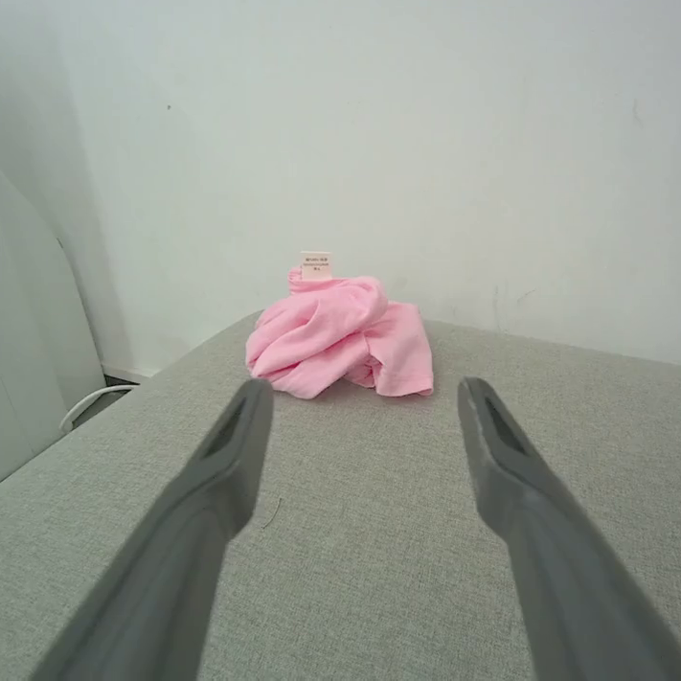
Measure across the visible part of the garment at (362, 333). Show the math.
True span: about 14.4 cm
Edges: (253, 333), (424, 333)
Apparent span = 424 - 253 = 171 px
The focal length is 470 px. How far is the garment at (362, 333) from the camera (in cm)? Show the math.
Depth = focal length * true span / apparent span = 470 * 14.4 / 171 = 39.6 cm
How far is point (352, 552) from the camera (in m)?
0.258
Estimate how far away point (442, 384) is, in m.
0.401
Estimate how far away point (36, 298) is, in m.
0.842
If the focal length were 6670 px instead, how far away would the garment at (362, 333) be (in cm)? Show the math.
Depth = focal length * true span / apparent span = 6670 * 14.4 / 171 = 561.7 cm
